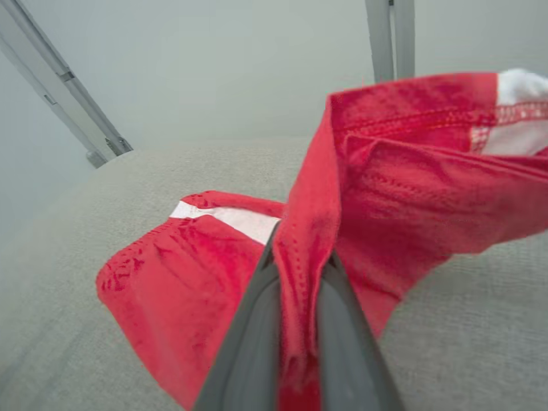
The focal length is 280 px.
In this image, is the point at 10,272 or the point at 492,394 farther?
the point at 10,272

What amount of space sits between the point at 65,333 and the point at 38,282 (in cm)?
11.7

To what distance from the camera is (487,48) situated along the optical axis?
425mm

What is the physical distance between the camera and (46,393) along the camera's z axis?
0.726 ft

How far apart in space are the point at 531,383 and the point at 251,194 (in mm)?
256

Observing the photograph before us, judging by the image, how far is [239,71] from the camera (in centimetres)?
68.2

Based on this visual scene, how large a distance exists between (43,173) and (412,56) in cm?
112.2

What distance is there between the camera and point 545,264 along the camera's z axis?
158 millimetres

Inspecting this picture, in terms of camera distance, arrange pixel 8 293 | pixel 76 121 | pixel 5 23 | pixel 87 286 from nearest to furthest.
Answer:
1. pixel 87 286
2. pixel 8 293
3. pixel 5 23
4. pixel 76 121

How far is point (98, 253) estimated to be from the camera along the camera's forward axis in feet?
1.070

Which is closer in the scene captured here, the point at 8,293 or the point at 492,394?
the point at 492,394

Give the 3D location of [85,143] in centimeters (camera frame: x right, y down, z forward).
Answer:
(-68.2, -22.5, 103.9)

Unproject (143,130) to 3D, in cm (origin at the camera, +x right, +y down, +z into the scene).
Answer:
(-46.9, -27.2, 103.3)

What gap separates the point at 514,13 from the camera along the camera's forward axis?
0.379 metres

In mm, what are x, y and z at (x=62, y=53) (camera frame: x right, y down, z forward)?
(-690, -497, 918)

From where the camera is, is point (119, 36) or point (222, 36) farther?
point (119, 36)

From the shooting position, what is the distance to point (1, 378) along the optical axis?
0.251 m

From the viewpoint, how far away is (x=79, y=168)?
3.374 feet

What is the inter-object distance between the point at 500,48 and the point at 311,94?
0.355 m

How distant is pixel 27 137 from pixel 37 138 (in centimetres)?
2.6

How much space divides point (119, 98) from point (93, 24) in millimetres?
234

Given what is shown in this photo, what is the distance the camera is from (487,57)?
0.433m

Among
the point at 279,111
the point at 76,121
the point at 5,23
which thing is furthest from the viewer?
the point at 76,121
